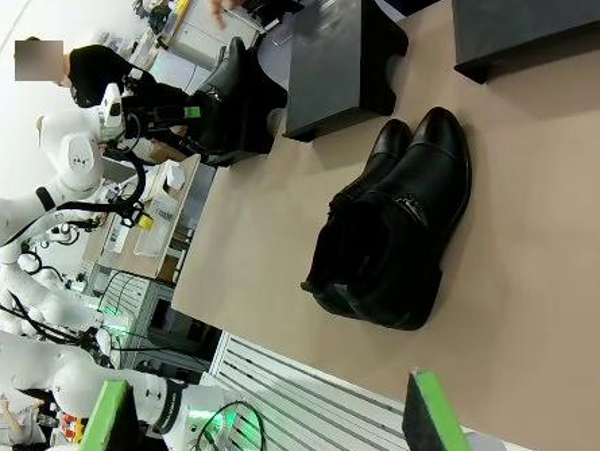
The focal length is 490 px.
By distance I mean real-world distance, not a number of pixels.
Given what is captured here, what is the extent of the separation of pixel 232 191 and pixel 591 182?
86.6cm

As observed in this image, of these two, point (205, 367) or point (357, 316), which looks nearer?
point (357, 316)

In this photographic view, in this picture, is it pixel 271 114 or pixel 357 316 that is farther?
pixel 271 114

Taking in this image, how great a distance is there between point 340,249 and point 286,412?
481mm

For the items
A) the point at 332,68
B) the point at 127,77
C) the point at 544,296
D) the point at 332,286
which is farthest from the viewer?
the point at 127,77

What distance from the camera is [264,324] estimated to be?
2.587 feet

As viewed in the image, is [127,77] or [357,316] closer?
[357,316]

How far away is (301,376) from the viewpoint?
88.6cm

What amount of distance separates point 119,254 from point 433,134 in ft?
8.37

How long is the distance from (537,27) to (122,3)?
5315mm

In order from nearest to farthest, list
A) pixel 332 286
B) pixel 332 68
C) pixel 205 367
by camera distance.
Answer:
1. pixel 332 286
2. pixel 332 68
3. pixel 205 367

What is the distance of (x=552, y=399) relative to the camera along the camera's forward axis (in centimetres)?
35.4

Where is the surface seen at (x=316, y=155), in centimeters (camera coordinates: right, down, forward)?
(3.0, -12.4, 86.6)

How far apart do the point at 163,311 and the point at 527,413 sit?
2112 mm

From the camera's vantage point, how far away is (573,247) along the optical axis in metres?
0.39

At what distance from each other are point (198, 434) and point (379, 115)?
0.75 m

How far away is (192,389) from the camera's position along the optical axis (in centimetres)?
104.4

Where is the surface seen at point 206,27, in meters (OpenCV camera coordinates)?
(-0.792, -1.767, 4.065)

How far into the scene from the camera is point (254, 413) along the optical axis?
95.1 cm

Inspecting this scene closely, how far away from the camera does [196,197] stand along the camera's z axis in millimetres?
2241

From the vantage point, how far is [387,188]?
0.52m

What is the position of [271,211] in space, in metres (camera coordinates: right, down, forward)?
(-0.053, -0.027, 0.930)

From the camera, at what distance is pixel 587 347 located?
13.64 inches
